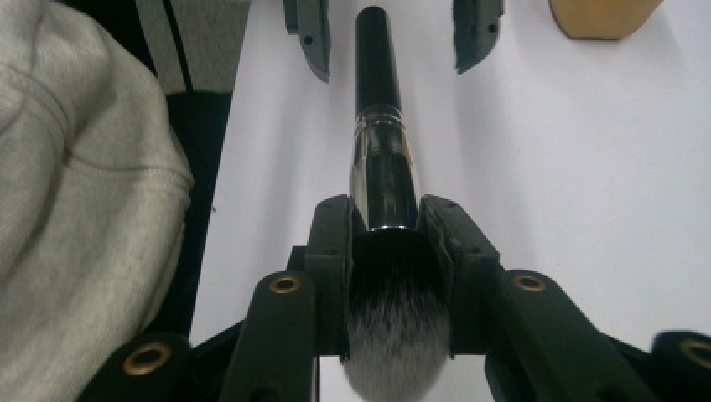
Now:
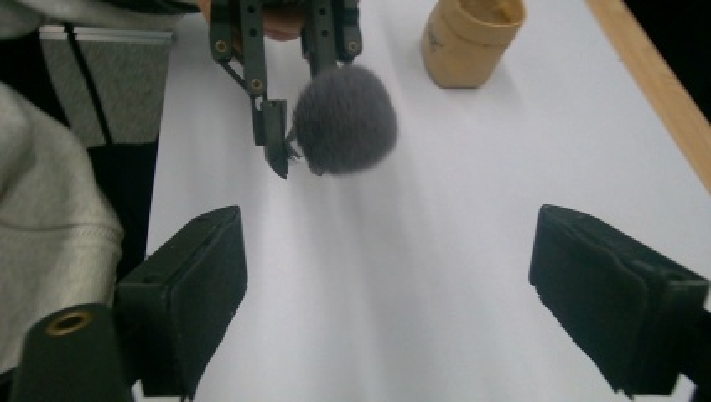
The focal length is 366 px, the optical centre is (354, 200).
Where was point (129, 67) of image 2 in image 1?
[217, 24]
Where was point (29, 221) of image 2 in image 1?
[104, 159]
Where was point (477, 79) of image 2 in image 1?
[621, 29]
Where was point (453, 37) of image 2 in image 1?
out of view
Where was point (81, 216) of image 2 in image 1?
[152, 159]
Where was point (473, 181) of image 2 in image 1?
[604, 158]
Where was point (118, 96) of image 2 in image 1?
[205, 52]
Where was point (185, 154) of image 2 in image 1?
[260, 99]
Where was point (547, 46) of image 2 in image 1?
out of view
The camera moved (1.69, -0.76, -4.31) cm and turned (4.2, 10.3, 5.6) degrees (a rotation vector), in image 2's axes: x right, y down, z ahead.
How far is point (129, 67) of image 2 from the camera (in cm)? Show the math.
Same point in image 1: (217, 24)
Lens distortion: small
Corrected for the turn = (217, 24) rotated by (-4.2, -10.3, -5.6) degrees = (125, 60)
Parallax in y = 60 - 67 = -7 px, too small to triangulate
Depth by eye ~ 114.8 cm
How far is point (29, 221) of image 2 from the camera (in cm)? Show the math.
Same point in image 1: (104, 159)
Lens distortion: small
Corrected for the turn = (104, 159) rotated by (-4.2, -10.3, -5.6) degrees = (-8, 214)
Parallax in x = -8 - 29 = -37 px
Pixels from centre = -8 - 354 = -362 px
Depth = (focal length * move right - pixels from centre * move ahead) / parallax = (366 * 1.69 - (-362) * (-4.31)) / (-37) = (618.54 - 1560.22) / (-37) = -941.68 / (-37) = 25.5 cm
